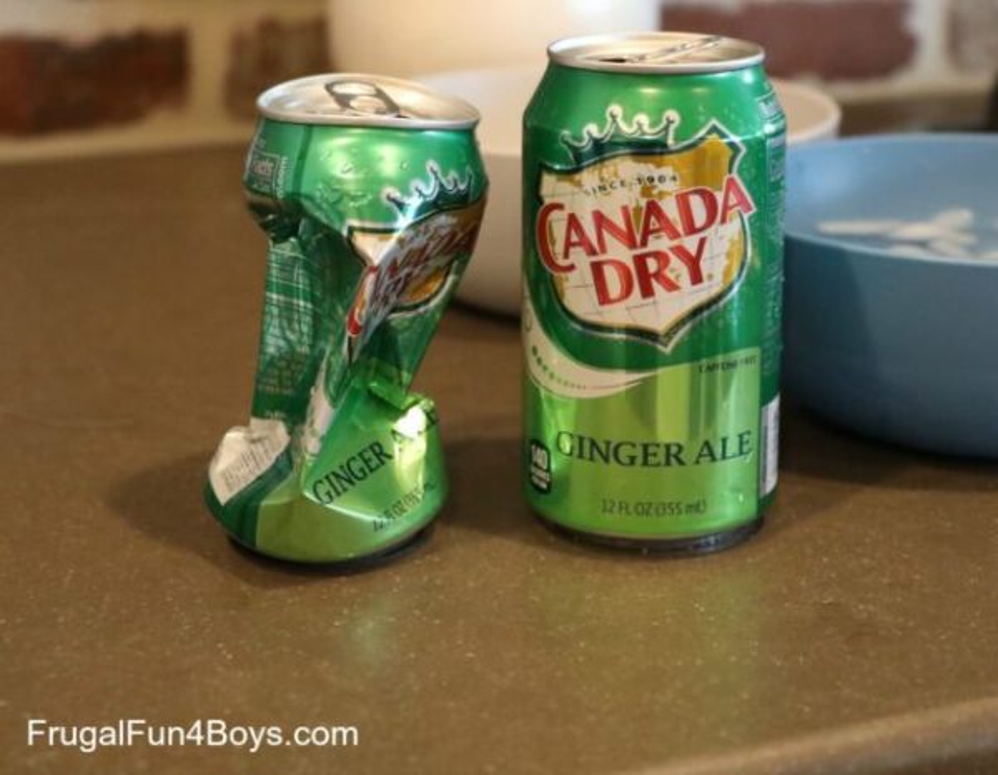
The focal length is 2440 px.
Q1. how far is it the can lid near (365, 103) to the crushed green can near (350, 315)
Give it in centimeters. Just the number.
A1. 5.1

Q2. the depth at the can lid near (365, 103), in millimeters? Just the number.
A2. 582

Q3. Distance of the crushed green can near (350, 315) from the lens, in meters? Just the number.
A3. 0.576

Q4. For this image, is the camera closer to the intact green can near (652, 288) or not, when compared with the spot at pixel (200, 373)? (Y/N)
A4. Y

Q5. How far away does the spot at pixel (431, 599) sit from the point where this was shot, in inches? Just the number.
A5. 23.3

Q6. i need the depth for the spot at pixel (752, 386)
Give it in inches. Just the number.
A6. 23.7

